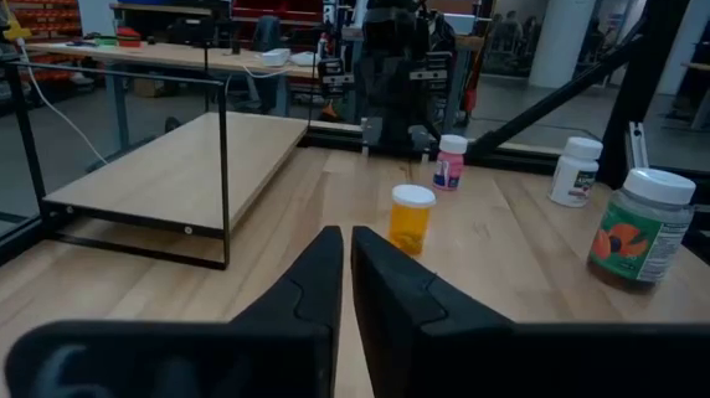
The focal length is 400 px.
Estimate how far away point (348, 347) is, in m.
0.311
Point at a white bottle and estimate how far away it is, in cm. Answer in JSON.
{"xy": [576, 170], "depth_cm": 56.6}
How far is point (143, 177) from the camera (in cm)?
46.5
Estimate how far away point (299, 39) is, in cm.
268.0
